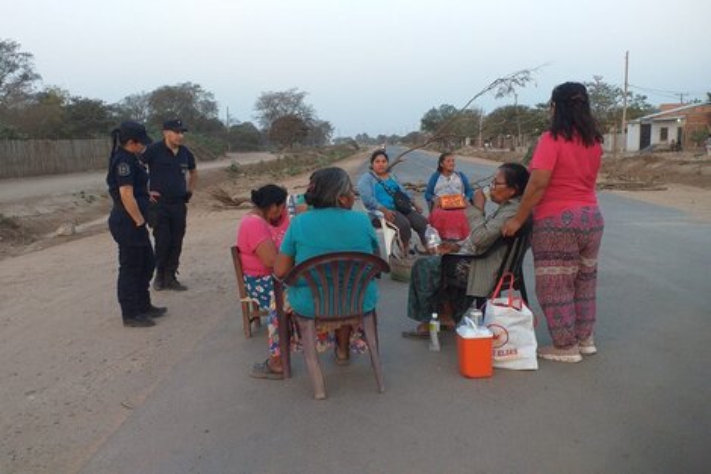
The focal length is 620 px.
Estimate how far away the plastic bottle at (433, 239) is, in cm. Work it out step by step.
Edges: (429, 223), (434, 251)
Real size ~ 29.9 cm
Apparent size = sqrt((434 - 429)**2 + (251 - 223)**2) = 28 px
Distance from the camera = focal length * real size / apparent size = 620 * 29.9 / 28 = 662.1 cm
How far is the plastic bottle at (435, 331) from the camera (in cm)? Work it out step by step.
Edges: (434, 312), (434, 351)
Real size ~ 29.8 cm
Apparent size = 351 - 312 = 39 px
Distance from the camera = focal length * real size / apparent size = 620 * 29.8 / 39 = 473.7 cm
